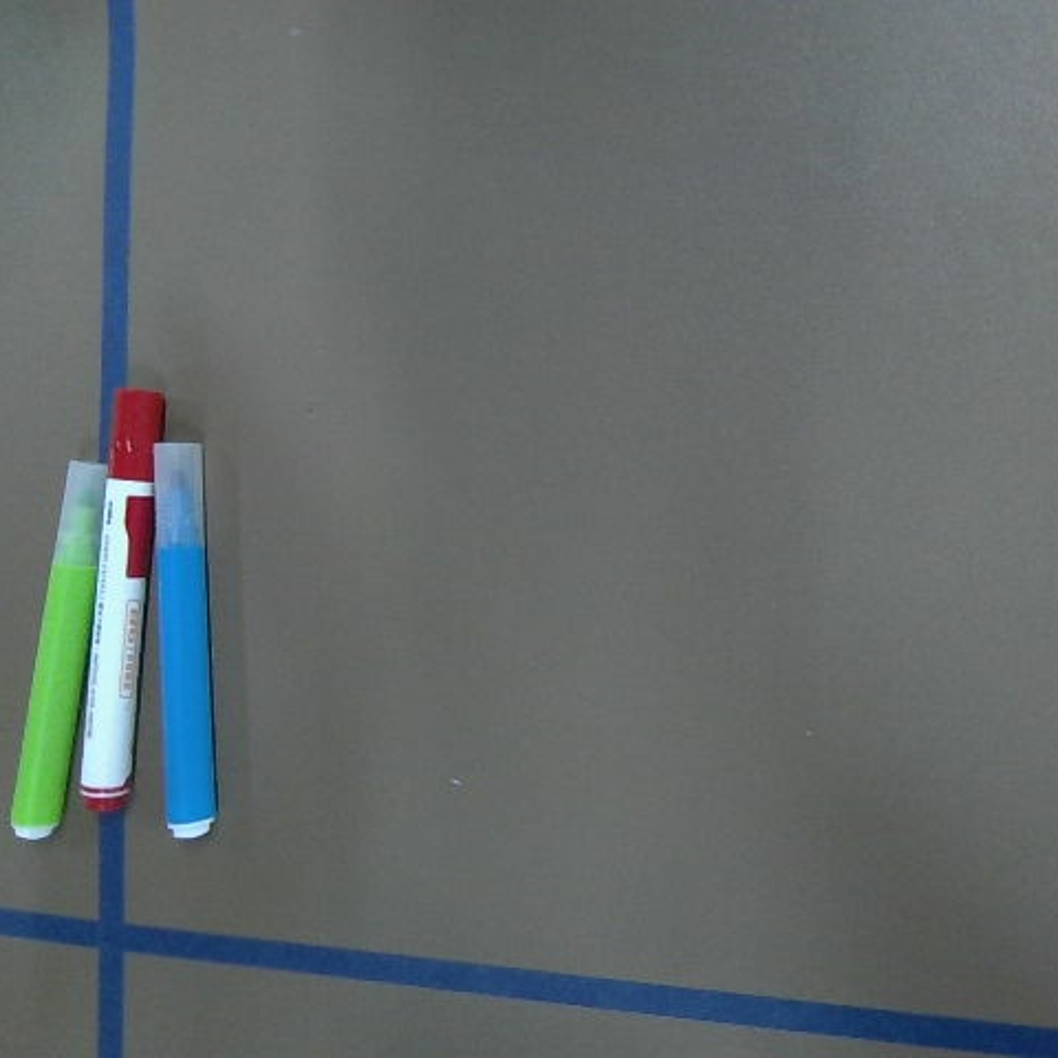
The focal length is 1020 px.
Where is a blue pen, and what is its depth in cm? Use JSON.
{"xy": [181, 578], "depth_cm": 34.2}
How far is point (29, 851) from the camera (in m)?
0.365
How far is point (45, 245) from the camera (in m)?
0.360
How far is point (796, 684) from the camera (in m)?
0.315
